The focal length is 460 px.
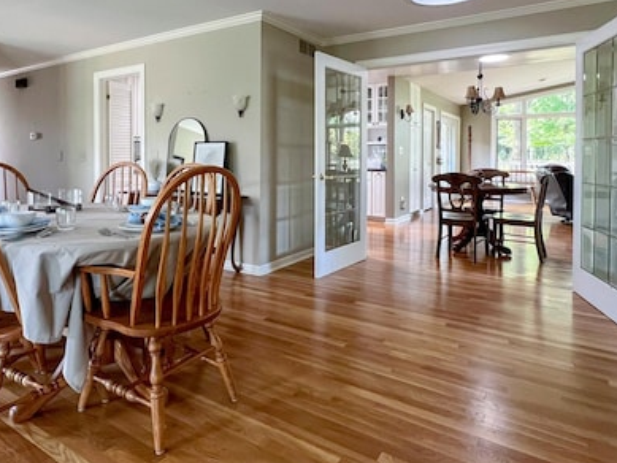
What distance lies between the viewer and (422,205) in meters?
8.80

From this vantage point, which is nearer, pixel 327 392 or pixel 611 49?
pixel 327 392

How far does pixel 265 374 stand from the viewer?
7.42 ft

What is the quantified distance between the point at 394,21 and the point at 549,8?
3.96ft

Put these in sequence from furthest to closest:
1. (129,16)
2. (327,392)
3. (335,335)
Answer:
(129,16)
(335,335)
(327,392)

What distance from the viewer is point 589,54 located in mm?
3447

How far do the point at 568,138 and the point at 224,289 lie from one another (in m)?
9.70

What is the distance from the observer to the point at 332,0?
11.4 feet

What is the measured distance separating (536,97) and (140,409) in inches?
435

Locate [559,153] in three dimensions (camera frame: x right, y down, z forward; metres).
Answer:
(5.56, -1.81, 10.69)

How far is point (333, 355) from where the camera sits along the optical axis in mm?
2507

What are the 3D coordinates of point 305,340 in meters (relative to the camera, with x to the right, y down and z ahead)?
(-0.03, 0.61, 2.71)

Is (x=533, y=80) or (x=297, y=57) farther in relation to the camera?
(x=533, y=80)

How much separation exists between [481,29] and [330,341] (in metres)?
2.99

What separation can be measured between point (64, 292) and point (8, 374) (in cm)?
47

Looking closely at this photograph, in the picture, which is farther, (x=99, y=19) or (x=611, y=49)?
(x=99, y=19)

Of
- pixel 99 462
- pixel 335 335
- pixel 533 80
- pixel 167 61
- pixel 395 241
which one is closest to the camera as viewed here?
pixel 99 462

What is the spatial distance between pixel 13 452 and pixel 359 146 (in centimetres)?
368

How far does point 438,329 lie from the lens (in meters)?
2.95

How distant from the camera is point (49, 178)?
18.5 ft

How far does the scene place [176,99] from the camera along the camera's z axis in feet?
14.5

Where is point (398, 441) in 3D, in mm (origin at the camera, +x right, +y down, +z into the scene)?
(318, 752, 1796)

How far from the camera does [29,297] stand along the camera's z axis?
1.54 meters
